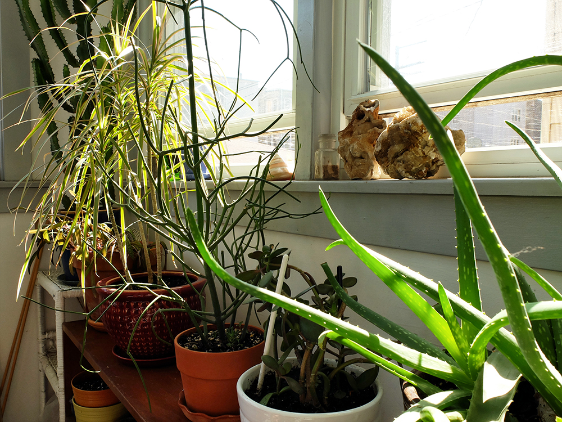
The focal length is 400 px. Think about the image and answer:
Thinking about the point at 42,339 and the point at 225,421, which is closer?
the point at 225,421

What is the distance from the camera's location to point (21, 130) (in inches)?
63.4

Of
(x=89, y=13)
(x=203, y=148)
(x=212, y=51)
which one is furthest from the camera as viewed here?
(x=212, y=51)

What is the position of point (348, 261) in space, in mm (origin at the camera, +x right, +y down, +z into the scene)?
(124, 93, 745)

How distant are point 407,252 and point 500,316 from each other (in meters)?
0.39

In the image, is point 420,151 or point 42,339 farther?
point 42,339

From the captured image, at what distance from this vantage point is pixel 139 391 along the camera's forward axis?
82 cm

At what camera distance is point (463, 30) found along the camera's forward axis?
2.32ft

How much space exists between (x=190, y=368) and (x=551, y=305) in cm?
54

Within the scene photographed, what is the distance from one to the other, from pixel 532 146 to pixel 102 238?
113cm

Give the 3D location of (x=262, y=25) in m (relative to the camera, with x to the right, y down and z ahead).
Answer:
(-0.06, -0.54, 1.19)

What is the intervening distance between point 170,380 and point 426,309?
2.25ft

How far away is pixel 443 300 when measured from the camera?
0.35 m

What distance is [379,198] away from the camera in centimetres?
68

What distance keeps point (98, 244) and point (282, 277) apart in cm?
87

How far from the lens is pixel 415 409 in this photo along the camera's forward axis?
0.31 meters

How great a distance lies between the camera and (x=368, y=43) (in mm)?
870

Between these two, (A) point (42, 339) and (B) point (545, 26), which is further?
(A) point (42, 339)

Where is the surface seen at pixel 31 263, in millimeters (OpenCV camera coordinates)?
(-964, 203, 1564)

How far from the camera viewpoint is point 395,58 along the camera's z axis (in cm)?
82

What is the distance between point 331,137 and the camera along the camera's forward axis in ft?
2.81

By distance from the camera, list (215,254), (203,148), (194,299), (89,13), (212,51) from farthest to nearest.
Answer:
1. (212,51)
2. (203,148)
3. (194,299)
4. (215,254)
5. (89,13)

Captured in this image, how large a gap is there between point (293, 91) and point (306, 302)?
55 cm
